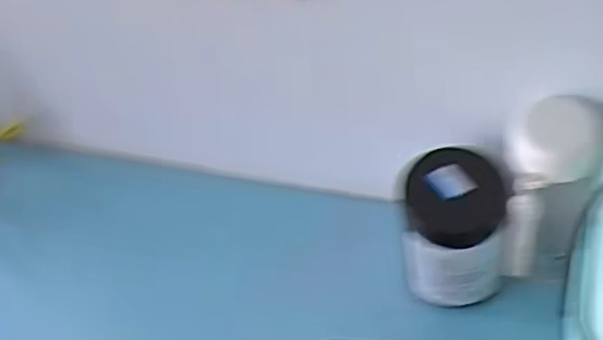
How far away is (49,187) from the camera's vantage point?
84.5 centimetres

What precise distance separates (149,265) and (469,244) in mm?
626

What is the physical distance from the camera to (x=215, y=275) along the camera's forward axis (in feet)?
3.65

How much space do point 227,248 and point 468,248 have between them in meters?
0.61

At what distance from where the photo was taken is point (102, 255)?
38.27 inches

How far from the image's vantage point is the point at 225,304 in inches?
45.06

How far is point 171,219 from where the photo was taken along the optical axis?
101.0 cm

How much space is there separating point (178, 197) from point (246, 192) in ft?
0.33

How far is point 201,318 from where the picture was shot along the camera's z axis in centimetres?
114.5

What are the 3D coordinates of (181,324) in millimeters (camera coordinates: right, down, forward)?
(-187, 254, 1139)

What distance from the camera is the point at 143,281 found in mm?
1048

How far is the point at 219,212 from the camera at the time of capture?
1.04 meters

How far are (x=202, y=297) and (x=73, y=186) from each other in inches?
12.88

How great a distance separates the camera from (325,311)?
3.951ft

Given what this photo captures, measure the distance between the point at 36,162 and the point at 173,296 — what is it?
352 mm

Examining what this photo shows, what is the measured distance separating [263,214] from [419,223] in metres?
0.56

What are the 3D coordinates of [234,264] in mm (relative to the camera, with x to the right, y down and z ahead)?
(-101, 154, 1119)

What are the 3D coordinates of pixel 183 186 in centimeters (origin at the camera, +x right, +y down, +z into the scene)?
(-15.5, 2.6, 99.2)
